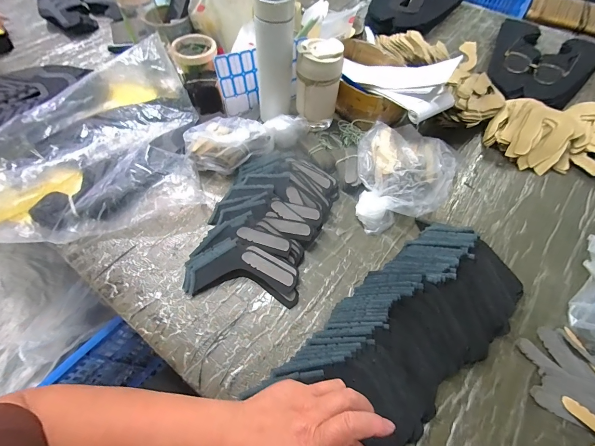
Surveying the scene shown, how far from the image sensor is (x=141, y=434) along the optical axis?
25.5 centimetres

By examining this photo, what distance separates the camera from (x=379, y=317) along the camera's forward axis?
40.0cm

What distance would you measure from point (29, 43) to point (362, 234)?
96.4cm

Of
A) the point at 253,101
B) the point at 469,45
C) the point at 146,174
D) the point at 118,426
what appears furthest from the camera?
the point at 469,45

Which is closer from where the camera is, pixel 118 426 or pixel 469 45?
pixel 118 426

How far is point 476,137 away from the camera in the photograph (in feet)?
2.02

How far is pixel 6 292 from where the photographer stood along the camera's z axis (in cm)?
59.6

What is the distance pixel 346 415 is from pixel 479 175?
0.51 meters

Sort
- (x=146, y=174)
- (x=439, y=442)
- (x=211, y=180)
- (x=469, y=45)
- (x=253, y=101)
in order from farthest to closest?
1. (x=469, y=45)
2. (x=253, y=101)
3. (x=211, y=180)
4. (x=146, y=174)
5. (x=439, y=442)

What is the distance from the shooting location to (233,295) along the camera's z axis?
43.1 cm

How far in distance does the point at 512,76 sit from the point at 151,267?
84.6 centimetres

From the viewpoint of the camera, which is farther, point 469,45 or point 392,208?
point 469,45

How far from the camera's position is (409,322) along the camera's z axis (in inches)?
15.52

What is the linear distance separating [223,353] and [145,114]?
0.46 meters

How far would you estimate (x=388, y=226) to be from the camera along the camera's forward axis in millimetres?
493

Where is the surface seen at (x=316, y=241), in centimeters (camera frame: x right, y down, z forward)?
(3.1, 3.1, 48.3)

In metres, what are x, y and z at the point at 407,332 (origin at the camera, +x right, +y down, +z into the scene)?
(0.146, 0.146, 0.390)

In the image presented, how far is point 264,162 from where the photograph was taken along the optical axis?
52.9cm

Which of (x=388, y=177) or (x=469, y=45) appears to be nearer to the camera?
(x=388, y=177)

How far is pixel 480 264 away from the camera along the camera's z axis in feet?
1.43

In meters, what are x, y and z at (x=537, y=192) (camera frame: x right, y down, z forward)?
(0.440, -0.056, 0.538)

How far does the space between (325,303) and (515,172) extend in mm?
459

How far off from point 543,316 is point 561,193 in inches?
10.16
